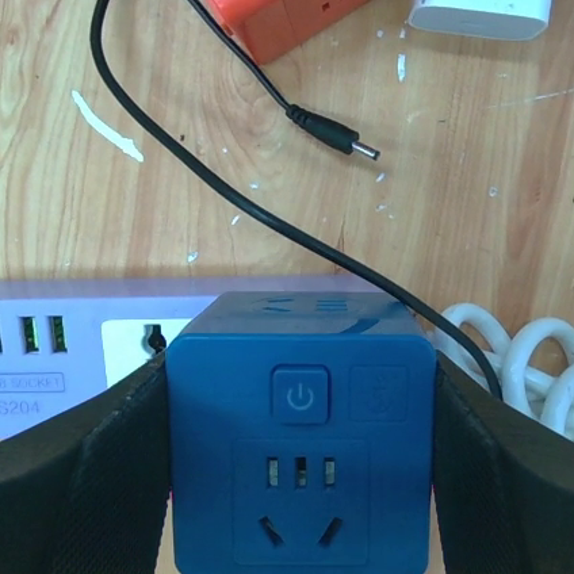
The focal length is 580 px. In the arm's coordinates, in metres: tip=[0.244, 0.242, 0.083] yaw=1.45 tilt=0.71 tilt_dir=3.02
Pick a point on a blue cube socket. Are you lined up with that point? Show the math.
Blue cube socket: pixel (298, 370)
Spot straight below the gripper: (304, 362)
Gap right in the picture ≈ -0.001 m
Gap up in the picture ≈ 0.005 m
Picture right, in the arm's axes = (cos(yaw), sin(yaw)) = (cos(1.45), sin(1.45)) = (0.121, 0.993)
Picture up, in the arm's axes = (-sin(yaw), cos(yaw)) = (-0.993, 0.121)
Move = gap right * picture right + gap up * picture up = -0.001 * (0.121, 0.993) + 0.005 * (-0.993, 0.121) = (-0.005, 0.000) m
Target = tip + move = (0.244, 0.242) + (-0.005, 0.000) = (0.239, 0.242) m
Length of the move = sqrt((-0.005)^2 + 0.000^2) = 0.005 m
Lined up (within 0.02 m)? 0.005 < 0.02, so yes
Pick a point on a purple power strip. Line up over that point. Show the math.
Purple power strip: pixel (31, 343)
Spot straight below the gripper: (304, 362)
Gap right in the picture ≈ -0.093 m
Gap up in the picture ≈ -0.007 m (measured parallel to the ground, though from here the point appears above the landing spot)
Picture right, in the arm's axes = (cos(yaw), sin(yaw)) = (cos(1.45), sin(1.45)) = (0.121, 0.993)
Picture up, in the arm's axes = (-sin(yaw), cos(yaw)) = (-0.993, 0.121)
Move = gap right * picture right + gap up * picture up = -0.093 * (0.121, 0.993) + (-0.007) * (-0.993, 0.121) = (-0.004, -0.093) m
Target = tip + move = (0.244, 0.242) + (-0.004, -0.093) = (0.240, 0.149) m
Length of the move = sqrt((-0.004)^2 + (-0.093)^2) = 0.093 m
Lined up before the move (within 0.02 m)? 0.093 >= 0.02, so no
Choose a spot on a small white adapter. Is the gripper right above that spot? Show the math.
Small white adapter: pixel (486, 2)
Spot straight below the gripper: (304, 362)
Gap right in the picture ≈ 0.052 m
Gap up in the picture ≈ 0.099 m
Picture right, in the arm's axes = (cos(yaw), sin(yaw)) = (cos(1.45), sin(1.45)) = (0.121, 0.993)
Picture up, in the arm's axes = (-sin(yaw), cos(yaw)) = (-0.993, 0.121)
Move = gap right * picture right + gap up * picture up = 0.052 * (0.121, 0.993) + 0.099 * (-0.993, 0.121) = (-0.092, 0.064) m
Target = tip + move = (0.244, 0.242) + (-0.092, 0.064) = (0.152, 0.306) m
Length of the move = sqrt((-0.092)^2 + 0.064^2) = 0.112 m
Lined up (within 0.02 m)? 0.112 >= 0.02, so no
